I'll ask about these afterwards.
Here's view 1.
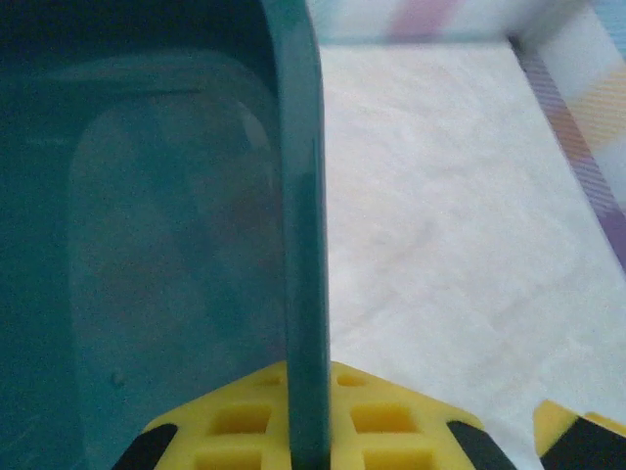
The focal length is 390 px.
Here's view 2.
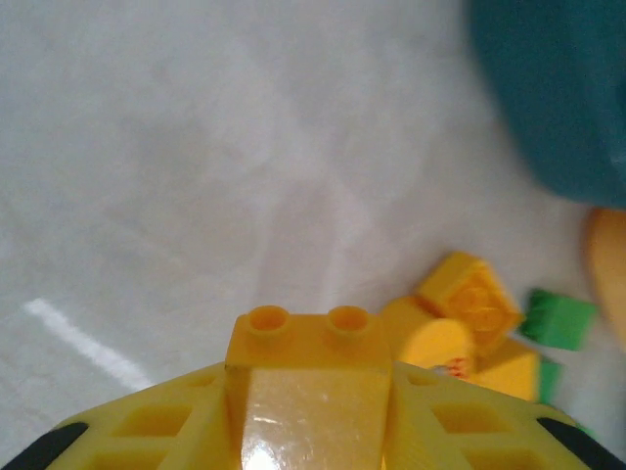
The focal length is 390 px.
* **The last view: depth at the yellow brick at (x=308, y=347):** 79 mm
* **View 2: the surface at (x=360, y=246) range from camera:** 189 mm
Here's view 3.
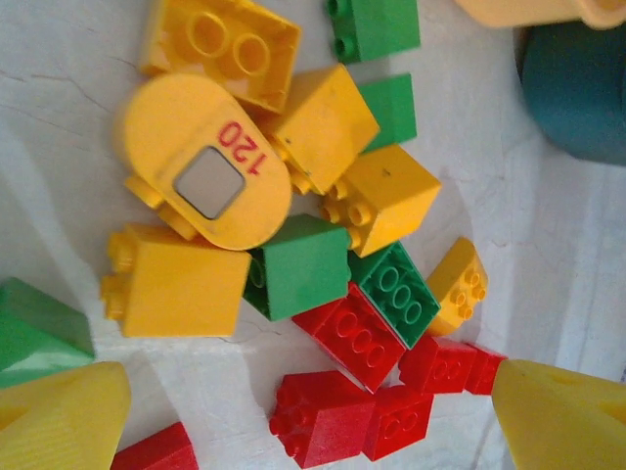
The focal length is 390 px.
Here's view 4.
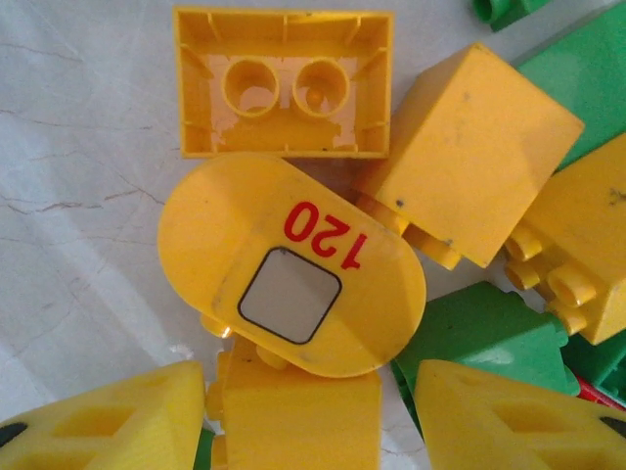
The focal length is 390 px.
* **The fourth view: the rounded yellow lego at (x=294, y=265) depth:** 84 mm
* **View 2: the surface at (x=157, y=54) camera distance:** 144 mm
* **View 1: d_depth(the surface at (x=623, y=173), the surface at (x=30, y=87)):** 382 mm
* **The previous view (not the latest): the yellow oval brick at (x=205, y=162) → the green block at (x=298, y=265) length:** 54 mm
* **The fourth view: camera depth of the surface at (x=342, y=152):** 88 mm
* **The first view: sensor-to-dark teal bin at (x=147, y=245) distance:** 140 mm
